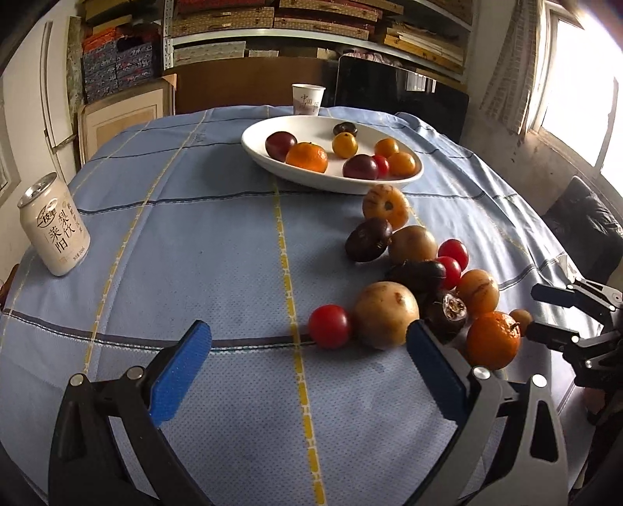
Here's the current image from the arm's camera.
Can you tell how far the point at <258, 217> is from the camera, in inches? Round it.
approx. 9 inches
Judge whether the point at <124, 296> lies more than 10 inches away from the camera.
nope
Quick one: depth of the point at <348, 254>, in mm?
approx. 194 millimetres
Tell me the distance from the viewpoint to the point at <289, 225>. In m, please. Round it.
approx. 0.22 metres
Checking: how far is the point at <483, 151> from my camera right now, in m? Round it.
approx. 1.22 metres
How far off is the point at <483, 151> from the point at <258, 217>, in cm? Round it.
approx. 175 centimetres
